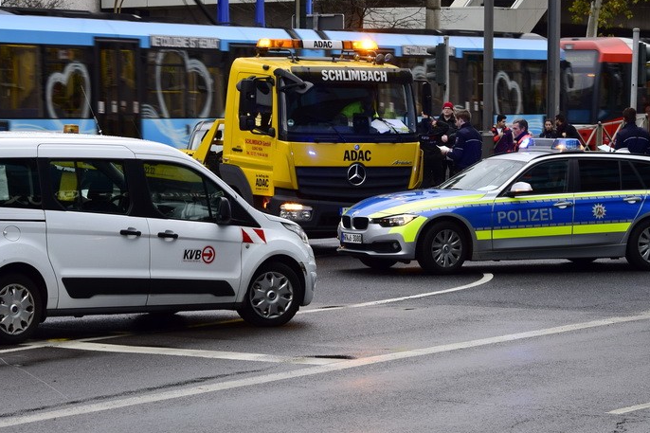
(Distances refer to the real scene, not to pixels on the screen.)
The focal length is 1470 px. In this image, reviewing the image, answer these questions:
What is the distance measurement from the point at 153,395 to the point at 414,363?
233 centimetres

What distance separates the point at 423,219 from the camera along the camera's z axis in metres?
17.5

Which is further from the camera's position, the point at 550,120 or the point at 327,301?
the point at 550,120

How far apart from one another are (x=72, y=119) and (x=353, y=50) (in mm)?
7471

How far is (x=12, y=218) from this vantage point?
39.0 feet

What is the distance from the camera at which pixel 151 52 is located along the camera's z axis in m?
28.4

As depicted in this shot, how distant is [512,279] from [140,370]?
7.44m

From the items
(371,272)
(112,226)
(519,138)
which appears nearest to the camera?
(112,226)

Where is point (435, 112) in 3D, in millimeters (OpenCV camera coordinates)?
(2473, -2337, 33151)

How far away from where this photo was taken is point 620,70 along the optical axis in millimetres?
39203

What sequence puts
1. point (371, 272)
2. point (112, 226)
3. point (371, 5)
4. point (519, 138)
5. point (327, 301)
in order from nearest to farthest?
point (112, 226), point (327, 301), point (371, 272), point (519, 138), point (371, 5)

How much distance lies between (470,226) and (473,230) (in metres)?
0.06

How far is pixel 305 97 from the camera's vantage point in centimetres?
2029

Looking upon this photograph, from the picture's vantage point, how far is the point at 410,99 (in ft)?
69.2

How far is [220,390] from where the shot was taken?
10092 mm

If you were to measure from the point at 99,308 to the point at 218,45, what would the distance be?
1767 centimetres

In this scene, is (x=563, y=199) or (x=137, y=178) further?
(x=563, y=199)

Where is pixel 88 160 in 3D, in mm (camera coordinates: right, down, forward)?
(-2004, -474, 12443)

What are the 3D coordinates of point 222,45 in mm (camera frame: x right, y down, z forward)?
(-2071, -3438, 29655)

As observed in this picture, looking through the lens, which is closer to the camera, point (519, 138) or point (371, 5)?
point (519, 138)

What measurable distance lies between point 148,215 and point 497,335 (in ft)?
10.5

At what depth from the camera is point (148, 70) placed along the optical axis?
2830cm

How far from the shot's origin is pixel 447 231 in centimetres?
1774
